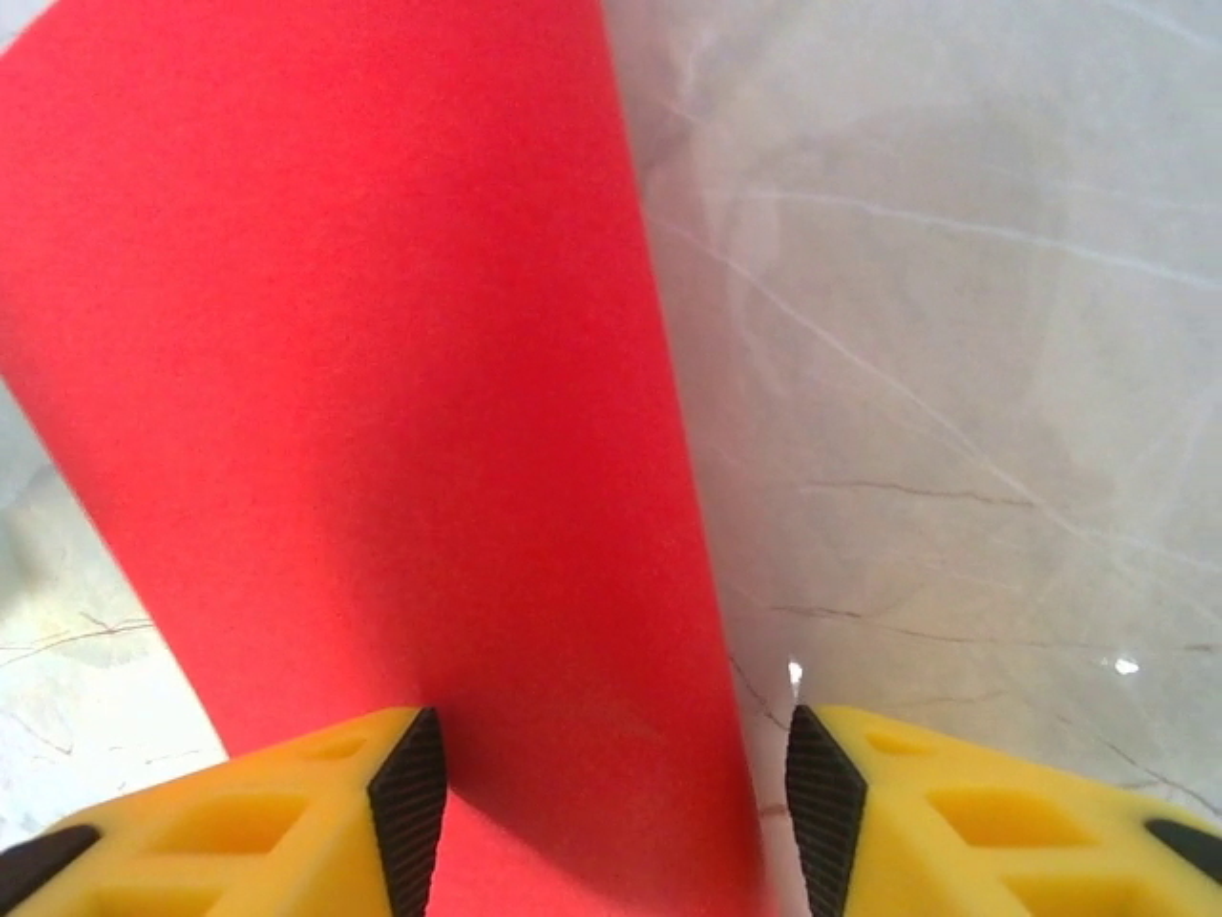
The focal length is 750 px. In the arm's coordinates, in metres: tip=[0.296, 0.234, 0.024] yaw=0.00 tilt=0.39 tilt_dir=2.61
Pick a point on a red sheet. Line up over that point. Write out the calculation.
Red sheet: pixel (333, 348)
Where the gripper would land: (614, 743)
Offset right in the image ~ -0.031 m
Offset up in the image ~ 0.049 m
Image right, in the arm's axes = (cos(yaw), sin(yaw)) = (cos(0.00), sin(0.00)) = (1.000, 0.000)
Image up, in the arm's axes = (-sin(yaw), cos(yaw)) = (0.000, 1.000)
Move = offset right * image right + offset up * image up = -0.031 * (1.000, 0.000) + 0.049 * (0.000, 1.000) = (-0.031, 0.049) m
Target = tip + move = (0.296, 0.234) + (-0.031, 0.049) = (0.265, 0.283) m
Distance to move = sqrt((-0.031)**2 + 0.049**2) = 0.058 m
Lined up to begin with (within 0.02 m)? 0.058 >= 0.02, so no
